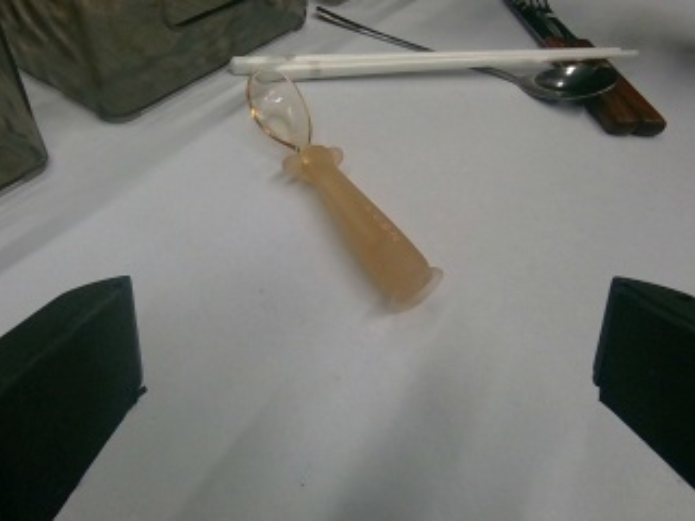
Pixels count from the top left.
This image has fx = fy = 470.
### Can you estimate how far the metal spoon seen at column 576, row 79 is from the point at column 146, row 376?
10.4 in.

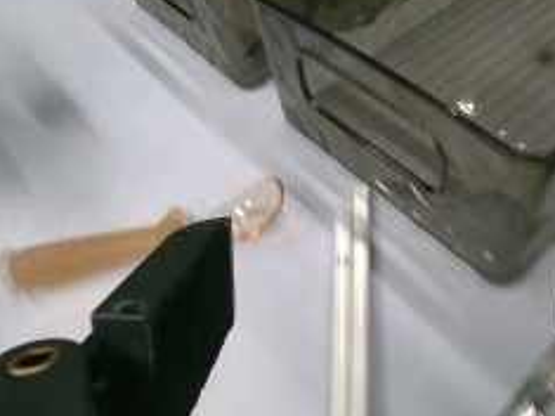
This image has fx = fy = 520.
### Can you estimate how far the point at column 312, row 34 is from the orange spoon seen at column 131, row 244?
4.8 in.

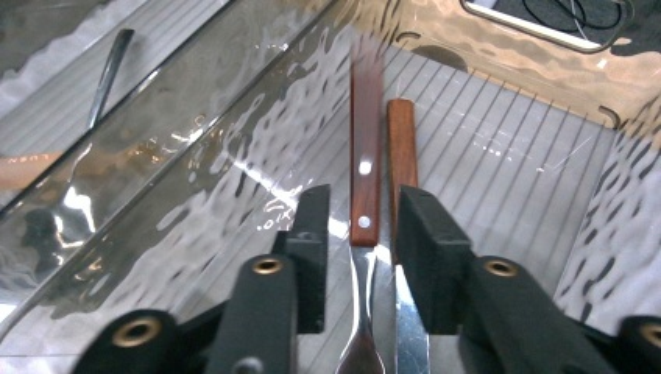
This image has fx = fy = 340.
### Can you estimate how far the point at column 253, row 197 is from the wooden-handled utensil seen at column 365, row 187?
2.3 in.

